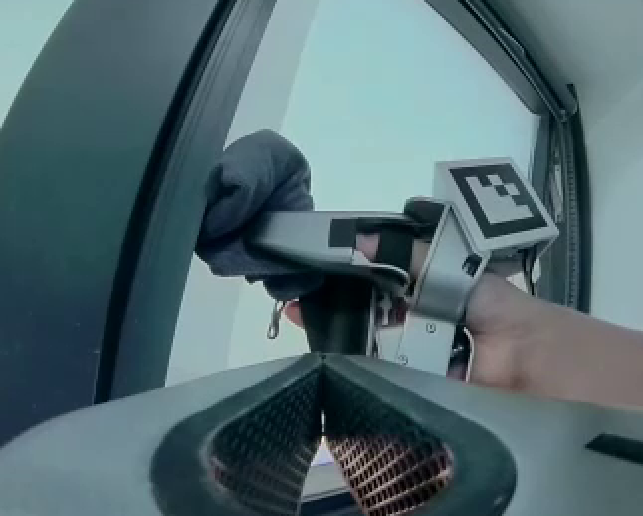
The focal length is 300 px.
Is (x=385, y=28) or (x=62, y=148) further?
(x=385, y=28)

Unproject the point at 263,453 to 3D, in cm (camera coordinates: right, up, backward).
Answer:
(-1.6, -5.7, -8.1)

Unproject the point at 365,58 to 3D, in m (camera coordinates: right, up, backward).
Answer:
(0.070, 0.309, -0.403)

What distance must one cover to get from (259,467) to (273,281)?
0.133 meters

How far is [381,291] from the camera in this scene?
0.195m

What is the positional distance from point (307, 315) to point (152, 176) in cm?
13.4

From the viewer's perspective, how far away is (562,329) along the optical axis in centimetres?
15.6

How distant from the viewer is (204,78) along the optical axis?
0.539ft

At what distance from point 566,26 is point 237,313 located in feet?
2.969

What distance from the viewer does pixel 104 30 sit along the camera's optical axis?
109mm

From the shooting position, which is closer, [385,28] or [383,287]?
[383,287]

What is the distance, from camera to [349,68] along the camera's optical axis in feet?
1.291

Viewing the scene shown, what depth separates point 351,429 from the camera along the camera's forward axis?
0.319 ft

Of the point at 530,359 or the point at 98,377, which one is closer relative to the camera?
the point at 98,377

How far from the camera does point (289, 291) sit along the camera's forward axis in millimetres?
204

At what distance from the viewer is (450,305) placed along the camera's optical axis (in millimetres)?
155

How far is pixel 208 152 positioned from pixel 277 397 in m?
0.148

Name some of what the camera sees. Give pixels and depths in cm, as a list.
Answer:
- cloth [253,202]: 19.0 cm
